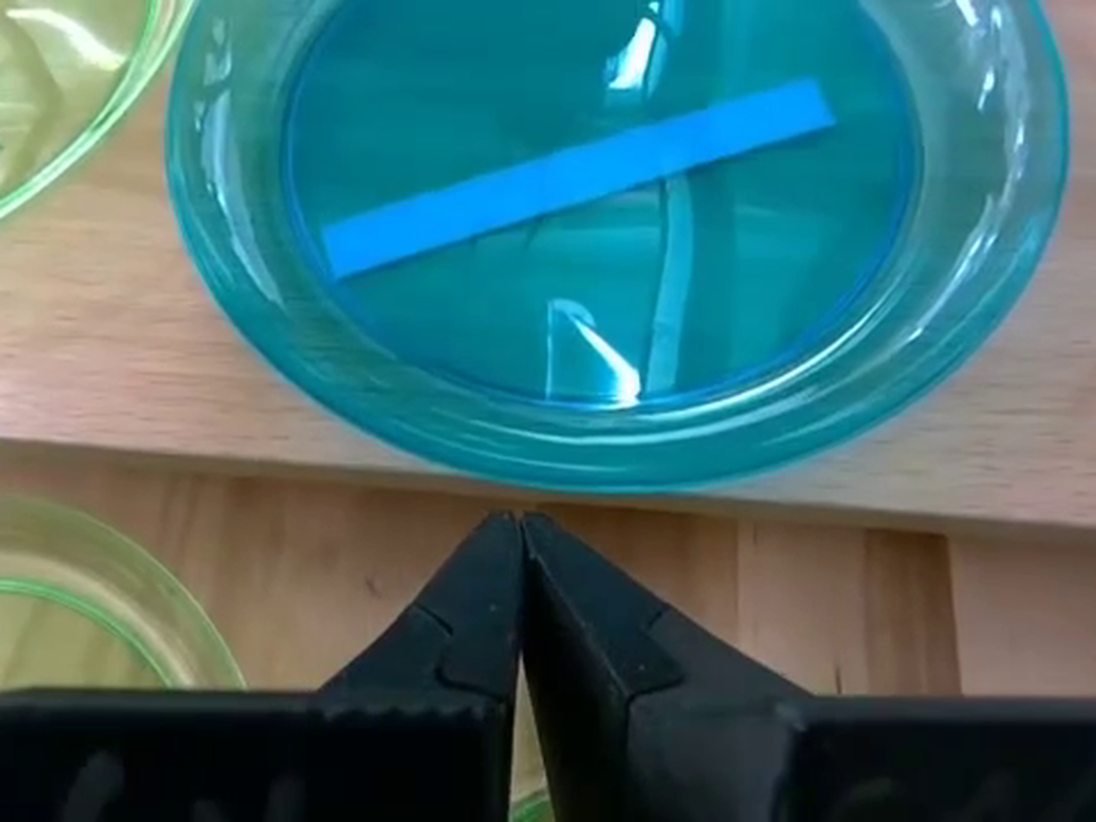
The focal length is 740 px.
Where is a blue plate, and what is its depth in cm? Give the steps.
Position in the image: (613, 236)
Endpoints: (188, 245), (1042, 245)
Apparent size = 1042 - 188 = 854 px
Real size ≈ 15.6 cm
Depth = focal length × real size / apparent size = 740 × 15.6 / 854 = 13.5 cm
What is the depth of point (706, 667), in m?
0.062
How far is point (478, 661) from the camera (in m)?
0.063
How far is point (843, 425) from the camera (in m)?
0.122
